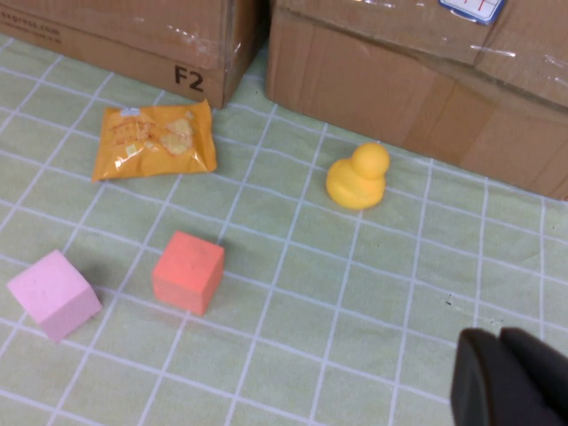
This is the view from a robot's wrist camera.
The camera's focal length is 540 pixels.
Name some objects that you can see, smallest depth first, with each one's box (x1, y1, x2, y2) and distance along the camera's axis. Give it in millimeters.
- pink cube: [8, 250, 102, 342], 316 mm
- red cube: [152, 232, 225, 316], 336 mm
- brown cardboard box: [278, 0, 568, 106], 348 mm
- orange snack packet: [91, 101, 217, 182], 403 mm
- yellow rubber duck: [327, 143, 390, 209], 411 mm
- brown cardboard box: [0, 0, 268, 107], 418 mm
- brown cardboard box: [267, 8, 568, 200], 420 mm

